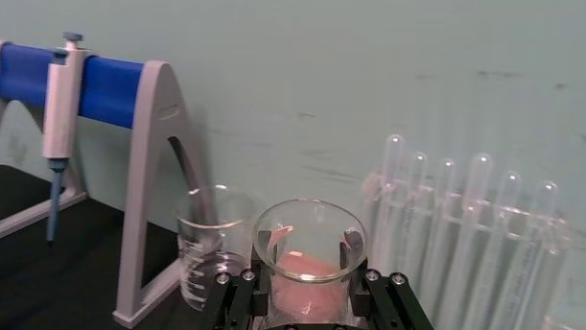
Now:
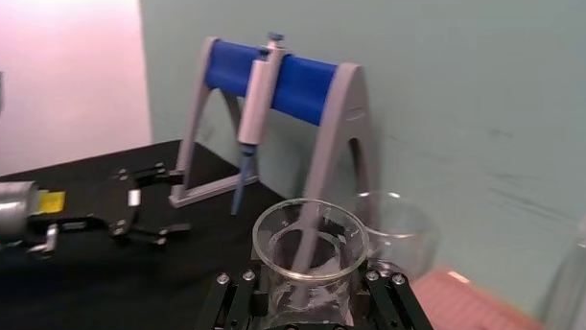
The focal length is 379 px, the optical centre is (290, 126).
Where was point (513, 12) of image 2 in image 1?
[299, 7]
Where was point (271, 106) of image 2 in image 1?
[79, 114]
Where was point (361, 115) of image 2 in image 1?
[176, 113]
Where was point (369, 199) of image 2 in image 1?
[201, 195]
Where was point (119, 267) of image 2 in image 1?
out of view
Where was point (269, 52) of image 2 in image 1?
[68, 54]
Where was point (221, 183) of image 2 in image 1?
[37, 209]
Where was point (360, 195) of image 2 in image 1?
[190, 193]
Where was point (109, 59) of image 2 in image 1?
out of view
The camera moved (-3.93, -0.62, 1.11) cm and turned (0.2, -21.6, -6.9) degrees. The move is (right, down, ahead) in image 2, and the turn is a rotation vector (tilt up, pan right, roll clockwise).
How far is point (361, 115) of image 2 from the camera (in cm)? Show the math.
Same point in image 1: (176, 113)
Lens distortion: small
Corrected for the turn = (176, 113) rotated by (-0.2, 21.6, 6.9) degrees = (324, 110)
Parallax in x = 324 − 361 = -37 px
Pixels from centre = 324 − 290 = 34 px
Depth = (focal length × move right − pixels from centre × move ahead) ÷ parallax = (379 × (-3.93) − 34 × 1.11) ÷ (-37) = (-1489.47 − 37.74) ÷ (-37) = -1527.21 ÷ (-37) = 41.3 cm
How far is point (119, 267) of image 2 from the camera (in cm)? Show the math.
Same point in image 1: out of view, so can't triangulate
Estimated depth ≈ 48.1 cm
